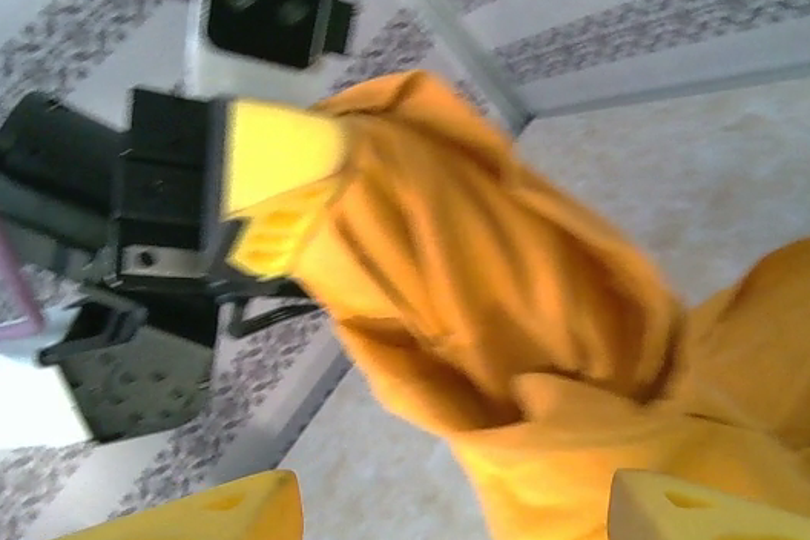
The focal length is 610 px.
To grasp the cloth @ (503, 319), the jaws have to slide right.
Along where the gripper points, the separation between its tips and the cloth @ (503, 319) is 7.4 centimeters.
